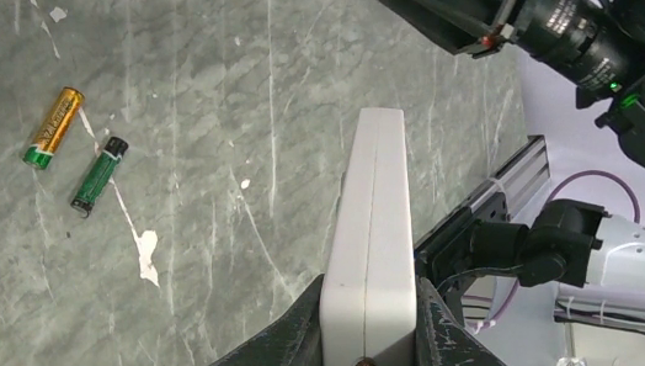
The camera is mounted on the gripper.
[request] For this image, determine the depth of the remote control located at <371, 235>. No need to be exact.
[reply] Roughly 12 centimeters.
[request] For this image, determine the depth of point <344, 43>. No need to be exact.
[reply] Roughly 46 centimeters.
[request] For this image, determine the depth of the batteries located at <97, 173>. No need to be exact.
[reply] Roughly 30 centimeters.
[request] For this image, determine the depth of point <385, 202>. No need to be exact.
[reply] Roughly 13 centimeters.
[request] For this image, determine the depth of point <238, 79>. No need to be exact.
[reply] Roughly 37 centimeters.
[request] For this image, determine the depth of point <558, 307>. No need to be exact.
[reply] Roughly 85 centimeters.
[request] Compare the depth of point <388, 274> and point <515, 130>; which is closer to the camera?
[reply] Point <388, 274>.
